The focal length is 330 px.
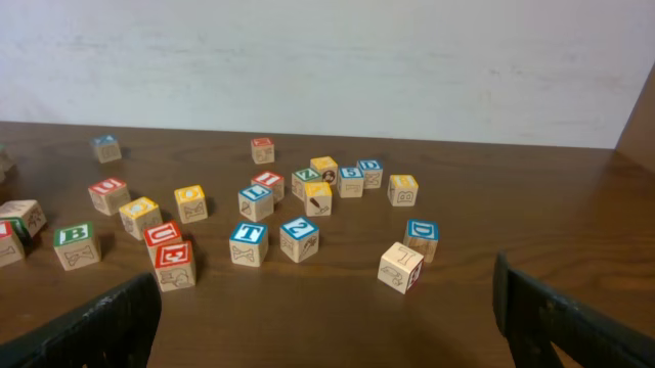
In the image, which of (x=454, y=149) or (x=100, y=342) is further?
(x=454, y=149)

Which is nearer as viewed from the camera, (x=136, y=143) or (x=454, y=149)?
(x=136, y=143)

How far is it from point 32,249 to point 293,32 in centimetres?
44.7

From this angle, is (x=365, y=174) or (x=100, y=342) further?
(x=365, y=174)

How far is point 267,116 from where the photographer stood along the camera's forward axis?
0.608m

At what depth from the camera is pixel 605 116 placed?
0.617 m

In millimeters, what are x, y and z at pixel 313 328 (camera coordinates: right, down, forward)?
(-9, 122, 275)

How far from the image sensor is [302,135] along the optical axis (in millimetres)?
620

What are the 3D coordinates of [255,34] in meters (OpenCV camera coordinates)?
(-0.112, -0.242, 0.538)

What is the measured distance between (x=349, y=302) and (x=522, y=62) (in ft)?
1.707

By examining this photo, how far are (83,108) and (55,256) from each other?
1.251 ft

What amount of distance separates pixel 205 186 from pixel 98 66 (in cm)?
32.2

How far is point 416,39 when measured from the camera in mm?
545

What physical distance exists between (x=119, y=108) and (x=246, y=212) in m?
0.389

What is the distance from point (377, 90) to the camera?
23.08 inches

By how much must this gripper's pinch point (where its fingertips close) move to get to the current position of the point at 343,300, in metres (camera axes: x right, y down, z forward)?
(0.018, 0.072, 0.208)

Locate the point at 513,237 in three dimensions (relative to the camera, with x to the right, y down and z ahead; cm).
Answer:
(22.5, 6.6, 39.3)

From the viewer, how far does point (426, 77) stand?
0.575 metres

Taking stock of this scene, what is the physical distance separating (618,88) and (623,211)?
0.907ft

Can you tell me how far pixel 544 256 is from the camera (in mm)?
368

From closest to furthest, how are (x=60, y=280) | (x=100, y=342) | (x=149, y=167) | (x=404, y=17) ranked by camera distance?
(x=100, y=342) → (x=60, y=280) → (x=149, y=167) → (x=404, y=17)

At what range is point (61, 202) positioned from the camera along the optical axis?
0.406 m

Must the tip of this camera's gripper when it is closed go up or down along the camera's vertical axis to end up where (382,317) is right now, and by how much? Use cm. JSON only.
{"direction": "down", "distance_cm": 8.3}

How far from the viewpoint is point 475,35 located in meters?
0.543

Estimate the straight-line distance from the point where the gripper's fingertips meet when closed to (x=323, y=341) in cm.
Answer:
19.5

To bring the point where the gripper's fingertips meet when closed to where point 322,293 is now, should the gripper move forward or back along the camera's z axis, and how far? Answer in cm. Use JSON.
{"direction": "forward", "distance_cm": 21.3}

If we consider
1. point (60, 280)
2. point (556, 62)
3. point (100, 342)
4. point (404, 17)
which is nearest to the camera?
point (100, 342)
